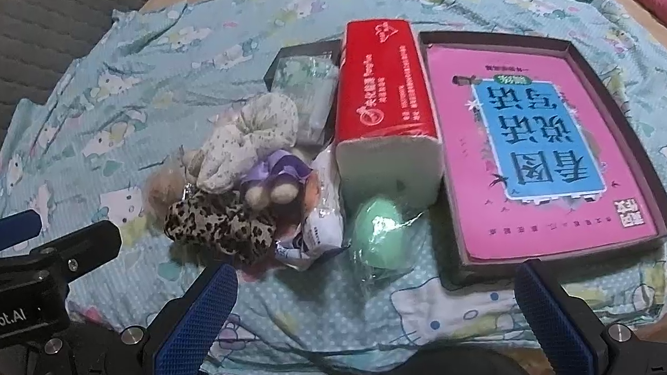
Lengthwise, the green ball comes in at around 5 cm.
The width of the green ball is 4 cm.
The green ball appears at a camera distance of 23 cm.
